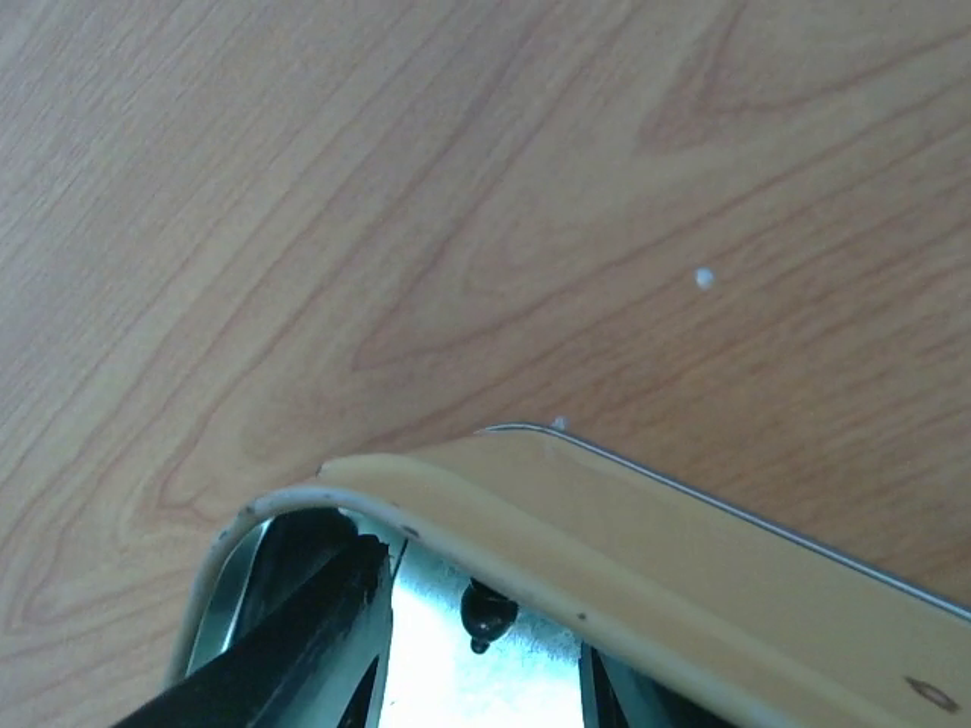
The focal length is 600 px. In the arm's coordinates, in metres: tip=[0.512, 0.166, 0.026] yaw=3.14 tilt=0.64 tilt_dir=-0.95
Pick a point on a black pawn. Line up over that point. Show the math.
Black pawn: at (490, 613)
Going straight down, the gripper lands at: (524, 541)
Gap right in the image ~ -0.005 m
Gap up in the image ~ -0.013 m
Image right, in the arm's axes = (cos(yaw), sin(yaw)) = (cos(3.14), sin(3.14)) = (-1.000, 0.002)
Image up, in the arm's axes = (-sin(yaw), cos(yaw)) = (-0.002, -1.000)
Move = gap right * image right + gap up * image up = -0.005 * (-1.000, 0.002) + (-0.013) * (-0.002, -1.000) = (0.005, 0.013) m
Goal = tip + move = (0.512, 0.166) + (0.005, 0.013) = (0.517, 0.179) m
Length of the move = sqrt(0.005**2 + 0.013**2) = 0.014 m
Lined up already (within 0.02 m)? 0.014 < 0.02, so yes
